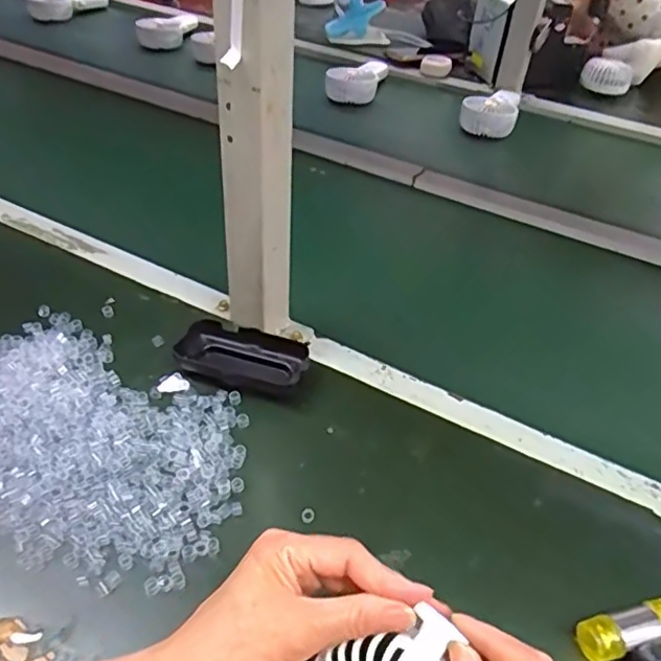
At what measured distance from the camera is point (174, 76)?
4.245 feet

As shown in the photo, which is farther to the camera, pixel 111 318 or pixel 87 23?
pixel 87 23

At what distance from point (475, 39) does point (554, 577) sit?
39.99 inches

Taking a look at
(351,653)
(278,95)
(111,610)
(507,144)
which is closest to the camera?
(351,653)

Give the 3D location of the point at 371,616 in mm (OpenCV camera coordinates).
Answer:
(20, 140, 306)

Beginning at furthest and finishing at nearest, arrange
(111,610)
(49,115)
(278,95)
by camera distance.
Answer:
(49,115)
(278,95)
(111,610)

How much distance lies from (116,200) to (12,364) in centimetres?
117.8

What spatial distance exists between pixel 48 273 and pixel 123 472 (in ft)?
0.88

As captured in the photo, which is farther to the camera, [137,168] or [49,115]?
[137,168]

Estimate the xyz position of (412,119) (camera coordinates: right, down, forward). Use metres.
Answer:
(0.143, -0.366, 1.082)

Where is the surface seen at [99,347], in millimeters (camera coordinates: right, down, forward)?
(-199, 15, 538)

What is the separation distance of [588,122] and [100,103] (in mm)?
969

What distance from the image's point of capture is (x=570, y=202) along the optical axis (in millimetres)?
1108

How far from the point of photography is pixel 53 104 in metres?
1.32

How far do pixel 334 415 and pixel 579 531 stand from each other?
197 mm

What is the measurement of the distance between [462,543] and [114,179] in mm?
1370

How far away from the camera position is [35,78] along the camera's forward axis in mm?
1300

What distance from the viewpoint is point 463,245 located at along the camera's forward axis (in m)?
0.93

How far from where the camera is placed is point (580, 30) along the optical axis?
1.14 m

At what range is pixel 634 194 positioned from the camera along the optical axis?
3.499 feet

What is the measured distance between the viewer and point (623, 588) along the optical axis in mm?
398

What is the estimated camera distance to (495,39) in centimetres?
108.4

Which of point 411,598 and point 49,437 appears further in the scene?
point 49,437
